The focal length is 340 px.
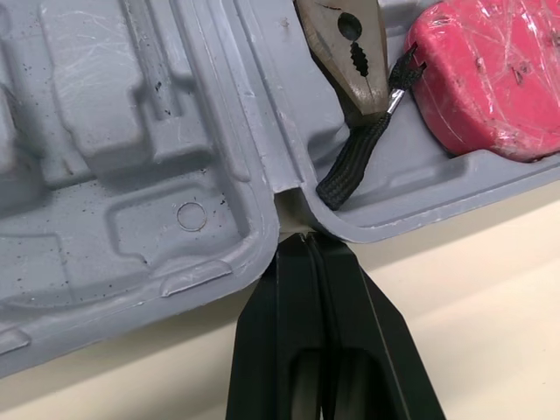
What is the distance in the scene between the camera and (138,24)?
9.1 cm

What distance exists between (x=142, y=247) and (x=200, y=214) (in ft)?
0.058

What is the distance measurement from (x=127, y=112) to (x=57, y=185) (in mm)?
27

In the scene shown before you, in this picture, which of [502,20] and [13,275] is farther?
[502,20]

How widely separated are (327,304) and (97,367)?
64 mm

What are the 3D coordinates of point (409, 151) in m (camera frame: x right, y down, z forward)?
(0.042, -0.020, 0.111)

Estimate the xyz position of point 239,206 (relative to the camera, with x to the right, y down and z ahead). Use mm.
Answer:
(-10, -1, 82)

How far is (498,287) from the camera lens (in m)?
0.115

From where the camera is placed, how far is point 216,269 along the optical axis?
7.5 centimetres

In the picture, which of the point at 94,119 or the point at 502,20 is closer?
the point at 94,119

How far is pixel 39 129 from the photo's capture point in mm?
81

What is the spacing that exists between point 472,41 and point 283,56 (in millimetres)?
59

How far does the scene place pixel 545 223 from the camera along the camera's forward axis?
124 mm

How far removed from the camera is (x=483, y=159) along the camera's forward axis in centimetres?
9.9

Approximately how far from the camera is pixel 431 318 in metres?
0.109

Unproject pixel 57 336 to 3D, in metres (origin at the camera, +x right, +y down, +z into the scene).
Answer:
(-0.045, 0.025, 0.067)

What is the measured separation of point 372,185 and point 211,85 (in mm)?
56

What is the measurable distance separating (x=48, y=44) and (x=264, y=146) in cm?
5.8

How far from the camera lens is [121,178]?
0.283 feet

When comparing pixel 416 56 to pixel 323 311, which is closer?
pixel 323 311

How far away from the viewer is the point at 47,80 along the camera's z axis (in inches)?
3.36
